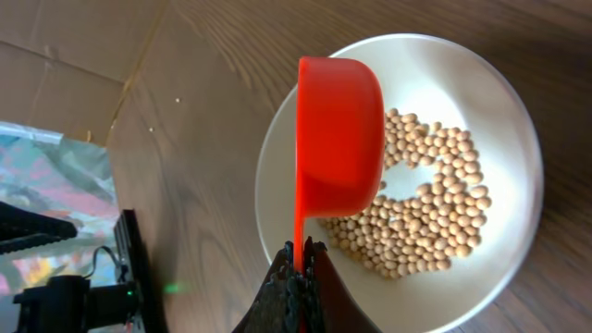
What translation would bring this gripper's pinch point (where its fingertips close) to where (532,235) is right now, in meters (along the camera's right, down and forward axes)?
(0.089, -0.009, 0.016)

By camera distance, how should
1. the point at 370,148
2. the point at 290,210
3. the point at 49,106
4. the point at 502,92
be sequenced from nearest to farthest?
the point at 370,148 < the point at 502,92 < the point at 290,210 < the point at 49,106

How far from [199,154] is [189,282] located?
19.9 centimetres

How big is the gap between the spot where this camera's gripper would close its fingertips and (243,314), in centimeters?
30.3

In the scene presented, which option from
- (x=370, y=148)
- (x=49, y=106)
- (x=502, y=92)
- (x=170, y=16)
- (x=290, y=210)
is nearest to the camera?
(x=370, y=148)

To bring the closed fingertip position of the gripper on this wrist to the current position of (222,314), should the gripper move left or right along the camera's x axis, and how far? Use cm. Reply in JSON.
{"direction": "left", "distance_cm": 9.0}

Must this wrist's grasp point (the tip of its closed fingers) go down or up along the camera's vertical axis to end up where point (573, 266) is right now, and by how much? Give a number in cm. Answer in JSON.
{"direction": "down", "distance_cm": 2.5}

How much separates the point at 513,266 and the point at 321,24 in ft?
1.043

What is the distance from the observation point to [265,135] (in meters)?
0.384

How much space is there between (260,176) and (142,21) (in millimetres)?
717

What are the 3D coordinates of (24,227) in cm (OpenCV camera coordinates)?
(-19.5, 4.5, 21.6)

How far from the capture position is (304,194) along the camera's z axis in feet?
0.305

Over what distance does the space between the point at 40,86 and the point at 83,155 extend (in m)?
0.231

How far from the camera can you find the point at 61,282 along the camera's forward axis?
1.407ft

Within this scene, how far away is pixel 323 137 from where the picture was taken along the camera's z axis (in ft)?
0.301

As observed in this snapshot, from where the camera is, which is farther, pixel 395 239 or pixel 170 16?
pixel 170 16

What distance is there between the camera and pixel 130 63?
0.782 meters

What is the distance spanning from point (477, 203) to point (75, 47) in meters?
0.875

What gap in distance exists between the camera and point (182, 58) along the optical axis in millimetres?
606

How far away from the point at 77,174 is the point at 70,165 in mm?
39

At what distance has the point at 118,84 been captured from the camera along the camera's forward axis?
0.803 metres

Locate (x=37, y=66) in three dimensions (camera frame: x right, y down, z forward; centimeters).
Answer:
(-59.7, -23.1, 69.4)

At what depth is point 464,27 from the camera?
0.240 m

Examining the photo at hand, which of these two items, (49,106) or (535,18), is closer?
(535,18)

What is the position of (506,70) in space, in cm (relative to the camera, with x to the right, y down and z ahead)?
(15.4, -6.8, 21.5)

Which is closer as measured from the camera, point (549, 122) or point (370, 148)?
point (370, 148)

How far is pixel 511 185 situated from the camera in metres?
0.142
